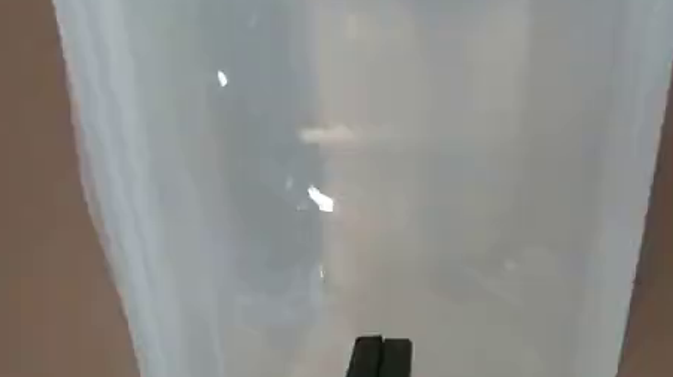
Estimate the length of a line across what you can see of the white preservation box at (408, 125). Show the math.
True size: about 26.4 cm
Endpoints: (78, 125), (660, 125)
Apparent size = 660 - 78 = 582 px
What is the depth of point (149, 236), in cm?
27.2
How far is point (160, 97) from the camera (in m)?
0.250
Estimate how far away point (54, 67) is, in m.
0.260
